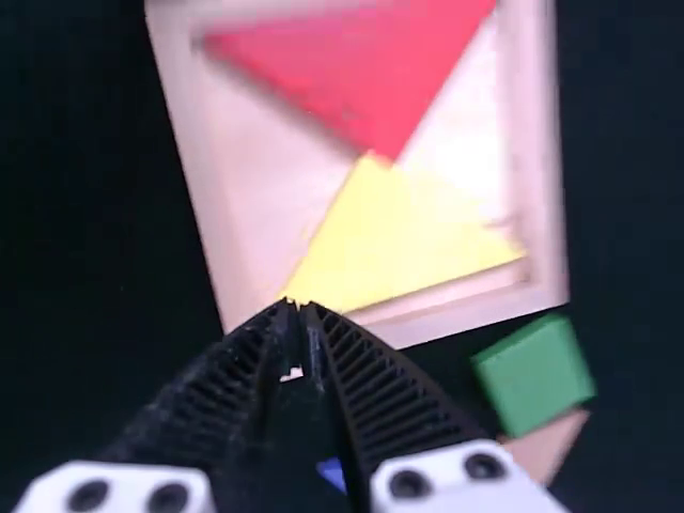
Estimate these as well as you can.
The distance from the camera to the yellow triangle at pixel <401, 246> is 178 millimetres.
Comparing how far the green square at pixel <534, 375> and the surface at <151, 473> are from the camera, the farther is the green square at pixel <534, 375>.
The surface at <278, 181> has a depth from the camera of 165 millimetres.
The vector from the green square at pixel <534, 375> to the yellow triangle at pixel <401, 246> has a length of 71 millimetres.
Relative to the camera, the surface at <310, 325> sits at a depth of 121 millimetres.
